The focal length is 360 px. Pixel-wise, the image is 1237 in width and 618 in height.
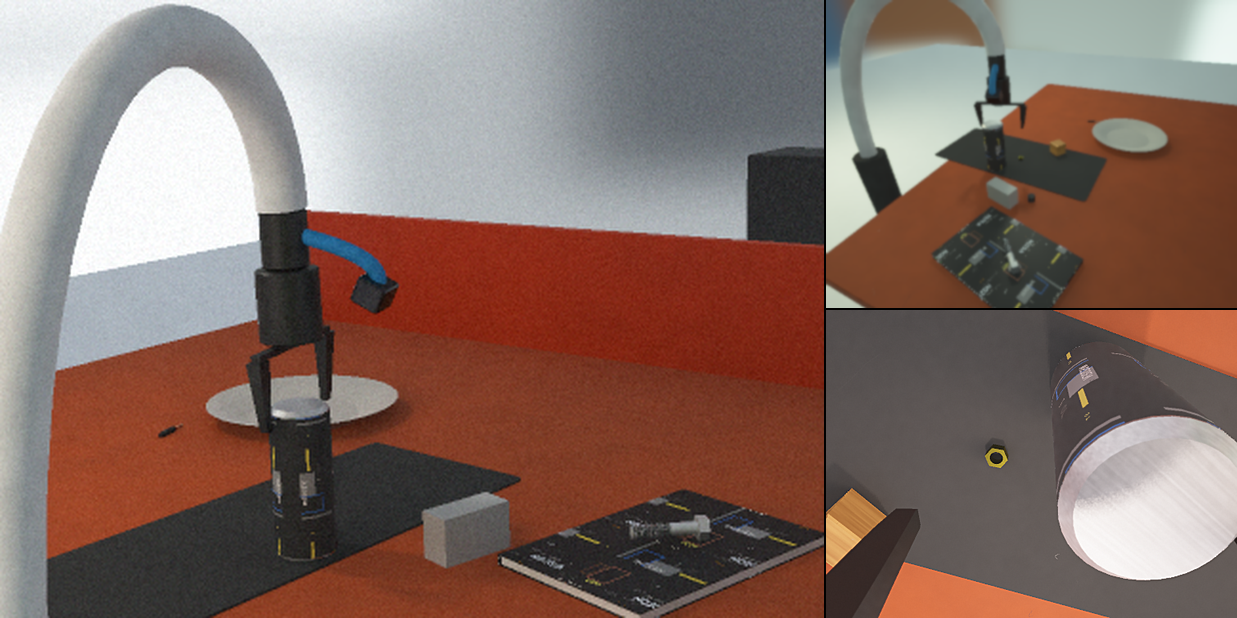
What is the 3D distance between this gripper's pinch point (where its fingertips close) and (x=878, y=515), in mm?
185

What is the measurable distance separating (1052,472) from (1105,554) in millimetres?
142

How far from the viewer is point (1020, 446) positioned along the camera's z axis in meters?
0.235

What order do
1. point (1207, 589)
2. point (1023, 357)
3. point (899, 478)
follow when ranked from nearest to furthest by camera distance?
point (1023, 357) < point (899, 478) < point (1207, 589)

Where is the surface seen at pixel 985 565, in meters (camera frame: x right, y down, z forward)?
(-0.036, 0.079, 0.281)

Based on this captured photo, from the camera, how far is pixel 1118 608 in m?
0.298

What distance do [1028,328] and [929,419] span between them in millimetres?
83

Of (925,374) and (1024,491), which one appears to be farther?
(1024,491)

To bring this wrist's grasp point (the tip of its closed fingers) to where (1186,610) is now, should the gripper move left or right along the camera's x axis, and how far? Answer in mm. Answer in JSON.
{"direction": "right", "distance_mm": 113}

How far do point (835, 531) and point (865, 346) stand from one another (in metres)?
0.115

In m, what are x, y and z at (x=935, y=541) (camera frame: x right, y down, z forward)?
(-0.072, 0.058, 0.272)

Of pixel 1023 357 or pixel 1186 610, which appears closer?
pixel 1023 357

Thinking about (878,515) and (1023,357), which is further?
(878,515)

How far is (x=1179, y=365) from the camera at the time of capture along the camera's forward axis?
0.687 ft

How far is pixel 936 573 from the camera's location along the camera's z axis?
0.290 meters

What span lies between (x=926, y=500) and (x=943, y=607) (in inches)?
4.27

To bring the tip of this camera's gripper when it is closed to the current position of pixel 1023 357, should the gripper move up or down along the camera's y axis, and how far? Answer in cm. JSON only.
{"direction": "up", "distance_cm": 8.0}

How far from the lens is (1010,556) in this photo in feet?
0.907

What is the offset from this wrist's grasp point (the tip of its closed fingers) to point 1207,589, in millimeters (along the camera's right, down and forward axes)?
(124, 81, 167)

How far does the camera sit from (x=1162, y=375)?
0.212 metres

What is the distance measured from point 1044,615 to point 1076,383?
0.228m

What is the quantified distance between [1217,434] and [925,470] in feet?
0.642

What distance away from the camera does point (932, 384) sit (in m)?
0.219

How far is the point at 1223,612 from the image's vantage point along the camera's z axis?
296 mm

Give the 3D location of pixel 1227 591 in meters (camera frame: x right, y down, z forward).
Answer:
(0.154, 0.101, 0.286)

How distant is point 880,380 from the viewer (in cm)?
21.9

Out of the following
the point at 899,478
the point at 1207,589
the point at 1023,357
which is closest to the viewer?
the point at 1023,357
